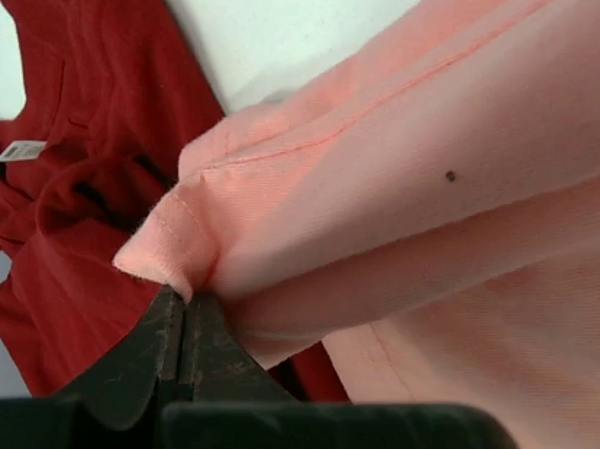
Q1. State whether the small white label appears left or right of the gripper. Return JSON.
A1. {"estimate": "left"}

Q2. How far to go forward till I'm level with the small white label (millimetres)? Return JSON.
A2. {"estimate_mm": 121}

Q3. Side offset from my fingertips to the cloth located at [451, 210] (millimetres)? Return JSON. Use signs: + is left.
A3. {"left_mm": -52}

